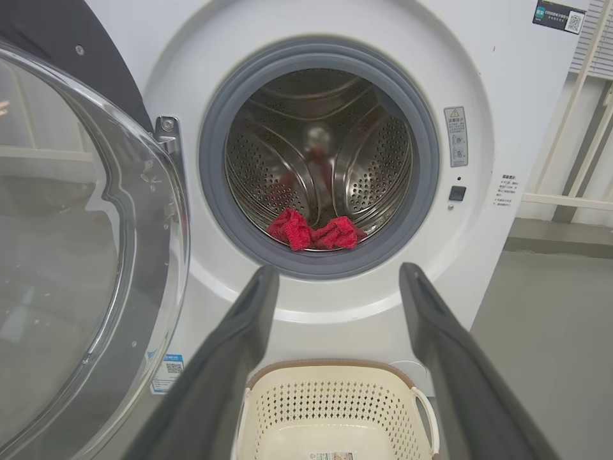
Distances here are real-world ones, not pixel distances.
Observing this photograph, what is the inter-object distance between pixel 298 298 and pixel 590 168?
68.07 inches

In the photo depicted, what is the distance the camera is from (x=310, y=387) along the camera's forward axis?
57.0 cm

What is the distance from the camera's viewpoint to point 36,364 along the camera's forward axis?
0.897 ft

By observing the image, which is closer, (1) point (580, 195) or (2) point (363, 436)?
(2) point (363, 436)

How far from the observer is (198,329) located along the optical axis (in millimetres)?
538

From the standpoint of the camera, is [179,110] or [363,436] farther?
[363,436]

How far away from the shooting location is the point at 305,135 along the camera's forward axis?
0.78 metres

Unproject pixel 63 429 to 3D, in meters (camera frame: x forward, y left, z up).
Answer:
(0.278, 0.217, -0.177)

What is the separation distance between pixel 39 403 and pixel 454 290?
535 mm

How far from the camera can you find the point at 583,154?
138.7 cm

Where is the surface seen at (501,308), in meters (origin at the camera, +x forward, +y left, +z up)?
(0.957, -0.651, -0.264)

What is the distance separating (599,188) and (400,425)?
67.22 inches

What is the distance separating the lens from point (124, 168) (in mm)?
293

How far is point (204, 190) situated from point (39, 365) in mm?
265

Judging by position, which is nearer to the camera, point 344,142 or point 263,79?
point 263,79

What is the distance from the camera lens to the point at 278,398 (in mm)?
567

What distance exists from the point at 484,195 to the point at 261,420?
1.766 ft

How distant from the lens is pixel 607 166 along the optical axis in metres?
1.38

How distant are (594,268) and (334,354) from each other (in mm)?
1427

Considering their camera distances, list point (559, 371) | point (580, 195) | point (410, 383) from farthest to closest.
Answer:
point (580, 195) → point (559, 371) → point (410, 383)

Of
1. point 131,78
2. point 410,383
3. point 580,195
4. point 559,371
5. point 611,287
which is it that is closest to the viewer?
point 131,78

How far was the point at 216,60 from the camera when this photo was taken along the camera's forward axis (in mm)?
392

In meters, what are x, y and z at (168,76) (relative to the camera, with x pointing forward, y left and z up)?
(0.397, 0.166, 0.185)
